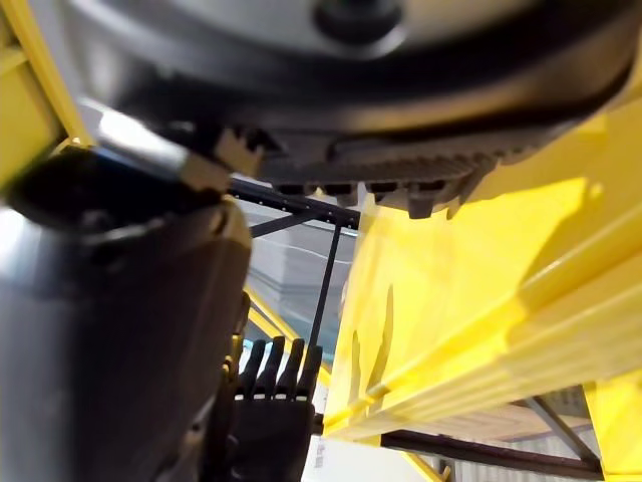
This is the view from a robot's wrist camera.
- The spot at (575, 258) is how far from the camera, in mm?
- 82mm
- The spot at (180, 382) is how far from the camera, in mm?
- 66mm
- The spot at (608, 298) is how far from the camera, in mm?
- 75mm
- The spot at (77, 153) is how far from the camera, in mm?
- 59mm
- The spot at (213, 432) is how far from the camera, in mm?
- 221mm
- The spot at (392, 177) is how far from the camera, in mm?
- 71mm
